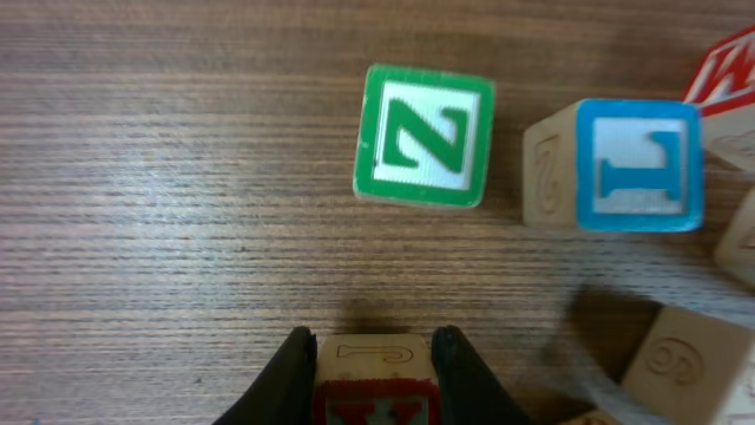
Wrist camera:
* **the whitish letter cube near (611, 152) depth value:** 0.09 m.
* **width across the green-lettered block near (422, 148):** 0.03 m.
